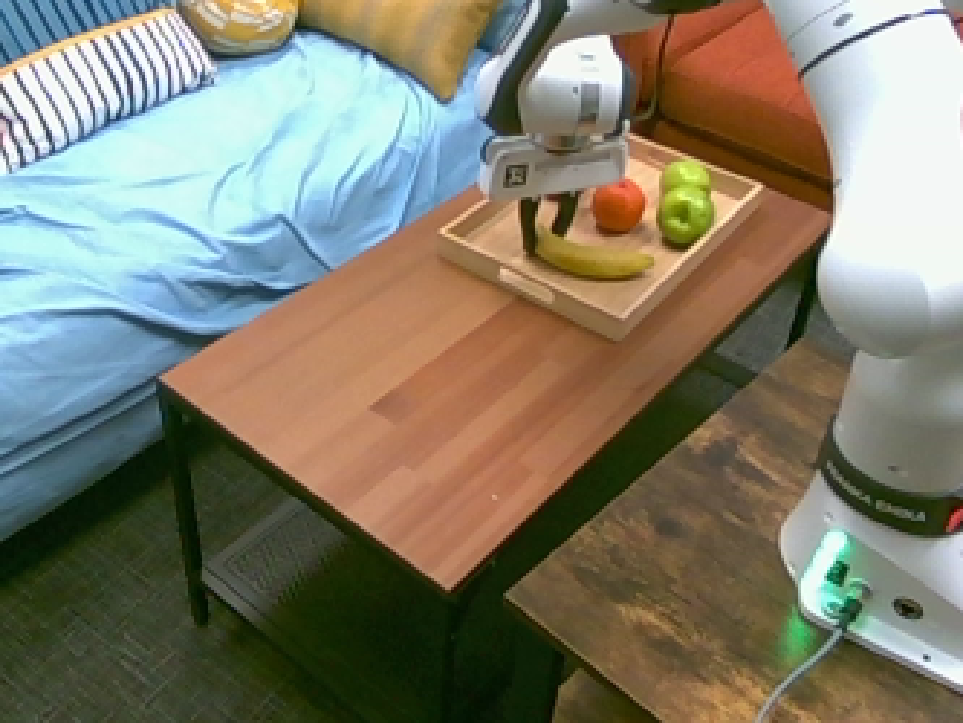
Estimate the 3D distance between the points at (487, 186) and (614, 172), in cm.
17.9
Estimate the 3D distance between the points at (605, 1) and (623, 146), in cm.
38.0
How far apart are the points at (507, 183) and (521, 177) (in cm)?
2.0
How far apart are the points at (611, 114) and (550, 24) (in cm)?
17.7
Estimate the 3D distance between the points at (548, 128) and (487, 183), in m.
0.170
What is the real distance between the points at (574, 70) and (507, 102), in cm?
8.9
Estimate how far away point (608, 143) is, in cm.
146.2
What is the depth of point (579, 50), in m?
1.325
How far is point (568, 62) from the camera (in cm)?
130.2
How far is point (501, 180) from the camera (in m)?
1.448
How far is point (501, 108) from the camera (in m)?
1.283
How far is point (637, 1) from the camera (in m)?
1.106
